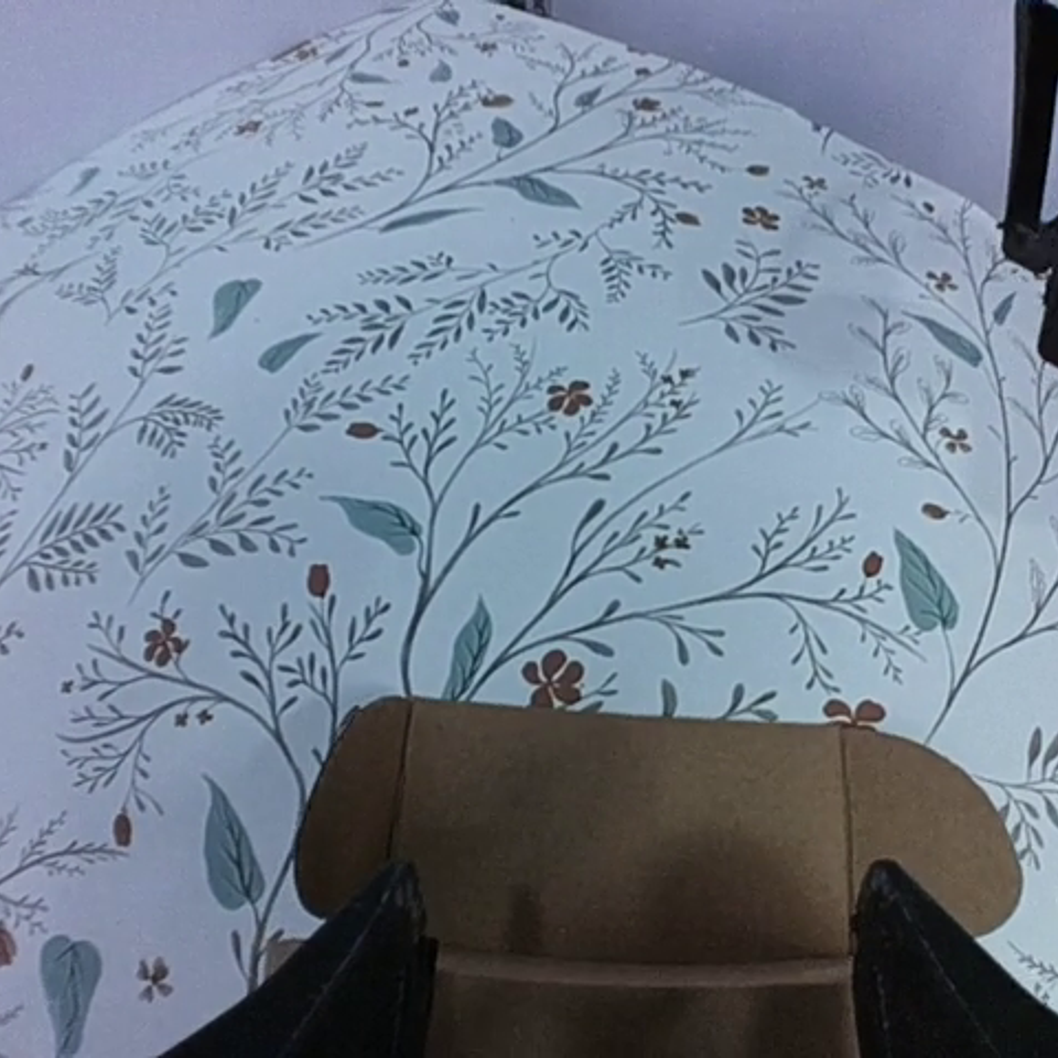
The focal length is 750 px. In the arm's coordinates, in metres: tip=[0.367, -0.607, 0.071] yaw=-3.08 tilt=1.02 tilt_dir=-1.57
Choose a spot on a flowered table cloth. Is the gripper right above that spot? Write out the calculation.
Flowered table cloth: pixel (481, 358)
Spot straight below the gripper: (608, 923)
Gap right in the picture: about -0.045 m
Gap up in the picture: about 0.163 m
Picture right, in the arm's axes = (cos(yaw), sin(yaw)) = (cos(-3.08), sin(-3.08)) = (-0.998, -0.062)
Picture up, in the arm's axes = (-sin(yaw), cos(yaw)) = (0.062, -0.998)
Move = gap right * picture right + gap up * picture up = -0.045 * (-0.998, -0.062) + 0.163 * (0.062, -0.998) = (0.055, -0.160) m
Goal = tip + move = (0.367, -0.607) + (0.055, -0.160) = (0.422, -0.767) m
Distance to move = sqrt(0.055^2 + (-0.160)^2) = 0.169 m
Lined up (within 0.02 m)? 0.169 >= 0.02, so no
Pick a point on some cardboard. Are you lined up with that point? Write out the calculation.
Cardboard: pixel (633, 876)
Spot straight below the gripper: (608, 923)
Gap right in the picture: about 0.005 m
Gap up in the picture: about 0.011 m
Picture right, in the arm's axes = (cos(yaw), sin(yaw)) = (cos(-3.08), sin(-3.08)) = (-0.998, -0.062)
Picture up, in the arm's axes = (-sin(yaw), cos(yaw)) = (0.062, -0.998)
Move = gap right * picture right + gap up * picture up = 0.005 * (-0.998, -0.062) + 0.011 * (0.062, -0.998) = (-0.004, -0.011) m
Goal = tip + move = (0.367, -0.607) + (-0.004, -0.011) = (0.363, -0.618) m
Distance to move = sqrt((-0.004)^2 + (-0.011)^2) = 0.012 m
Lined up (within 0.02 m)? 0.012 < 0.02, so yes
